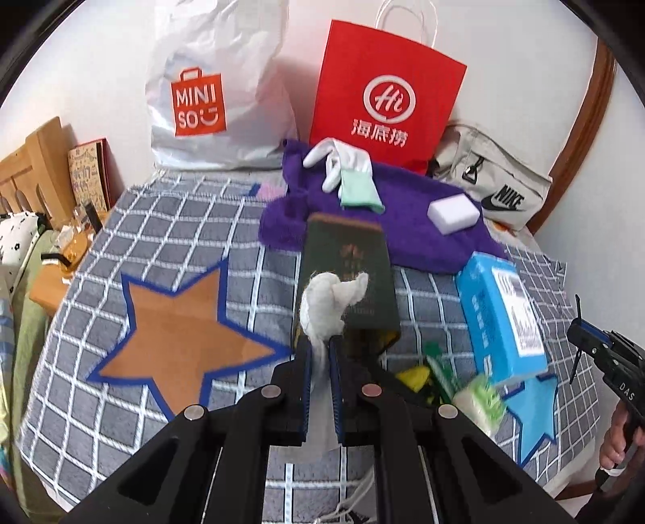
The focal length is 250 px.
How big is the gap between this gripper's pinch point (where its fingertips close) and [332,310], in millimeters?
20

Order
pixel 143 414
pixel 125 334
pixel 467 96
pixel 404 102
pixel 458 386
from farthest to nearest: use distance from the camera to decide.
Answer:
1. pixel 467 96
2. pixel 404 102
3. pixel 458 386
4. pixel 125 334
5. pixel 143 414

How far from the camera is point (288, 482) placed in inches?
5.63

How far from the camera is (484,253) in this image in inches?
13.04

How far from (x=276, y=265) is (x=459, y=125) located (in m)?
0.432

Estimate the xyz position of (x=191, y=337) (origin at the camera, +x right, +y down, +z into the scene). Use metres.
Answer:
(-0.115, 0.052, 0.199)

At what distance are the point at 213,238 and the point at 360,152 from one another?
251 millimetres

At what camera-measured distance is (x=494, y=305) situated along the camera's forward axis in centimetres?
21.9

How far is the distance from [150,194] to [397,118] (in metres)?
0.407

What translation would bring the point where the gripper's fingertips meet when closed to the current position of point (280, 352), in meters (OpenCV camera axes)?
(-0.033, 0.029, 0.079)

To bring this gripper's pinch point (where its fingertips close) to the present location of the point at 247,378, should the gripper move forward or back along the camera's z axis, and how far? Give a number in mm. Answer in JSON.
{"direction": "forward", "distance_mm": 60}

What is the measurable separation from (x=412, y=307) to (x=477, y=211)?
23.1 centimetres

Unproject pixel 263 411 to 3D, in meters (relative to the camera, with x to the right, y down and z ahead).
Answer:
(-0.017, 0.039, 0.065)

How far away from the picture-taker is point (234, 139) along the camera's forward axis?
0.979ft

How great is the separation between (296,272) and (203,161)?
249 mm

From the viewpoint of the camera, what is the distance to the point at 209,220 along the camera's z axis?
28.8 centimetres

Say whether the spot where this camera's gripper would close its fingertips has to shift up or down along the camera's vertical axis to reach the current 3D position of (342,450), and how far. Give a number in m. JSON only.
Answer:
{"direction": "down", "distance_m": 0.102}

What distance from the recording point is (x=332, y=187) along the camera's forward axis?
0.352 meters

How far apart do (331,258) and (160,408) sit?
0.195m

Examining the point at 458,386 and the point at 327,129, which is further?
the point at 327,129

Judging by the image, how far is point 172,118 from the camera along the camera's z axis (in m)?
0.258

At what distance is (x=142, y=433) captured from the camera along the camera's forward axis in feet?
0.445

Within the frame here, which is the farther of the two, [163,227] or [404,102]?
[404,102]

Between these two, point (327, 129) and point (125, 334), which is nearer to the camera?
point (125, 334)

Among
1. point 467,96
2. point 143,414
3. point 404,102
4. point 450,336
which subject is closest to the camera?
point 143,414

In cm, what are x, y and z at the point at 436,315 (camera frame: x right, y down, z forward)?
(13.8, 4.2, 26.6)

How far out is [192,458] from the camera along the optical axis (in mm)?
45
